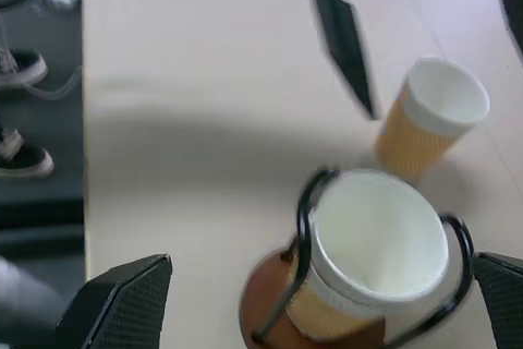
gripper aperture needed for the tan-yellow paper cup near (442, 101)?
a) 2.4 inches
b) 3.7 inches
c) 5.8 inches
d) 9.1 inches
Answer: a)
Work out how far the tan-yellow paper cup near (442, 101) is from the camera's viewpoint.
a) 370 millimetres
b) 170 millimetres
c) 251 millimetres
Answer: a)
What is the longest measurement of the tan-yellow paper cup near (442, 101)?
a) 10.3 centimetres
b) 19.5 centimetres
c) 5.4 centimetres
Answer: a)
